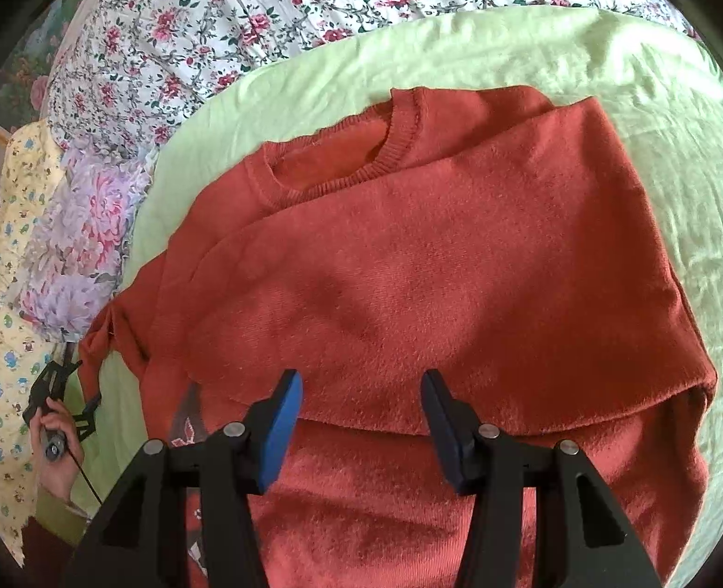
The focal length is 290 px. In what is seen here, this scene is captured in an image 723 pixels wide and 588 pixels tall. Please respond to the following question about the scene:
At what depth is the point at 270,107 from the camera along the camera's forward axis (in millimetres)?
263

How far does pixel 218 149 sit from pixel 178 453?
0.351 metres

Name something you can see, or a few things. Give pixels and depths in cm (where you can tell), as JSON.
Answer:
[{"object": "yellow printed cloth", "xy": [19, 218]}, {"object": "rust-red knitted sweater", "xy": [456, 274], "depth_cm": 14.4}, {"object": "green sheet", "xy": [643, 148]}, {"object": "lilac floral cloth", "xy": [84, 237]}]

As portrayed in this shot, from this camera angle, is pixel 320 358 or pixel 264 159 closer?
pixel 320 358

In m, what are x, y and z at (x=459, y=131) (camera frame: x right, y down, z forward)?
(0.067, -0.113, 0.167)

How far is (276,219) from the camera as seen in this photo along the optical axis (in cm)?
20.0

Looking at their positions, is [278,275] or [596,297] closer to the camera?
[596,297]

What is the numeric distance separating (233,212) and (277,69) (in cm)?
20.1

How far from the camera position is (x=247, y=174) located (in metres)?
0.239

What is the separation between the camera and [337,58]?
0.228m

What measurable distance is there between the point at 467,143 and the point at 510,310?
11.5cm

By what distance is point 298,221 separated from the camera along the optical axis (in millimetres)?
192

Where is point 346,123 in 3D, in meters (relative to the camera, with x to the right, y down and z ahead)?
(-0.012, -0.142, 0.208)

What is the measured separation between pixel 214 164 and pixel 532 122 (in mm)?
337

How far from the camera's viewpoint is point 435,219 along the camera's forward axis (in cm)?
15.8

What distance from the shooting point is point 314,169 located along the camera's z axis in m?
0.216

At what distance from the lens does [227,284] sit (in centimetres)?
20.8

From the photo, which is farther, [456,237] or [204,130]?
[204,130]
